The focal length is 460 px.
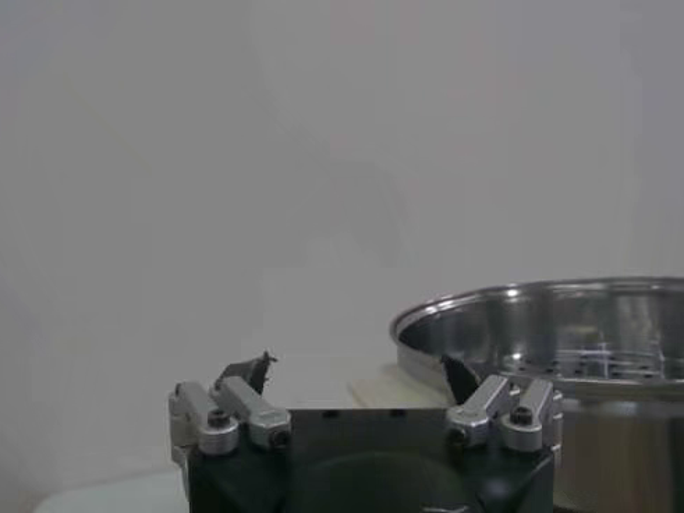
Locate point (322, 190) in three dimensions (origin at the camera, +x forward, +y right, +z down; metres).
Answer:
(0.643, -0.028, -0.092)

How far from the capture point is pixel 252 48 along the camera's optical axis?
1.993 feet

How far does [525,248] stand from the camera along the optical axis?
2.330 ft

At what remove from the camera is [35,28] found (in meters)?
0.561

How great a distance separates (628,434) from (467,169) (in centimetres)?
51.7

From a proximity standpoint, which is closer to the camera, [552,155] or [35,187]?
[35,187]

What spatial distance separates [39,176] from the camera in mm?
579

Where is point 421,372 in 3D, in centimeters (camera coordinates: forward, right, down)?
(29.7, 5.1, 7.5)

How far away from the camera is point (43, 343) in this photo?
598 millimetres

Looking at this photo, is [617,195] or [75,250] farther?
[617,195]

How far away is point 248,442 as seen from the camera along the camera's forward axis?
14.9 cm

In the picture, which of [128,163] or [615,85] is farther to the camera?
[615,85]

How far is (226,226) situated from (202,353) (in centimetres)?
18.0

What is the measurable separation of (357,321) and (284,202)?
0.199 metres

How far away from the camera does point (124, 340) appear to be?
24.20 inches

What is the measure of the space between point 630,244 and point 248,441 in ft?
2.560

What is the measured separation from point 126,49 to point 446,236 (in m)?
0.503

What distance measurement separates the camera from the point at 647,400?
0.674 feet

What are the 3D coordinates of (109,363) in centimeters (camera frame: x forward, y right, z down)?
(61.4, -31.8, 14.5)

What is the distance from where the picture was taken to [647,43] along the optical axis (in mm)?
710

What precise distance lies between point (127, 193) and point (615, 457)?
0.591 metres
